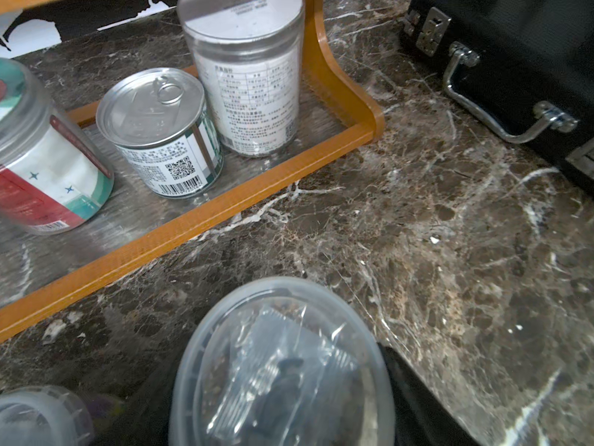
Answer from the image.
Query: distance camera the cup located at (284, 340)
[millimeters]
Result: 86 millimeters, roughly.
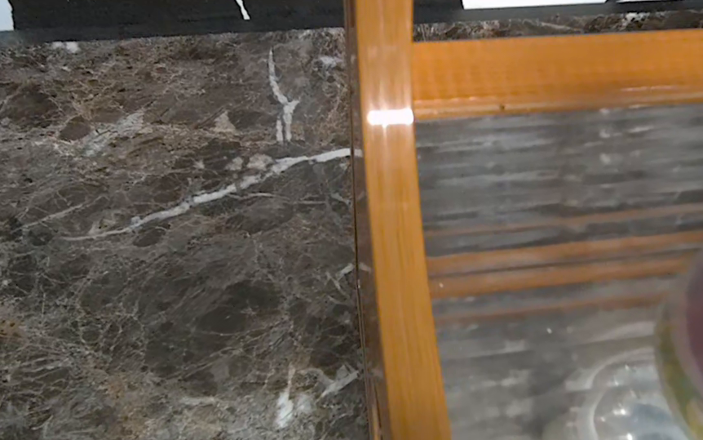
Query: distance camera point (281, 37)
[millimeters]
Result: 384 millimeters, roughly.
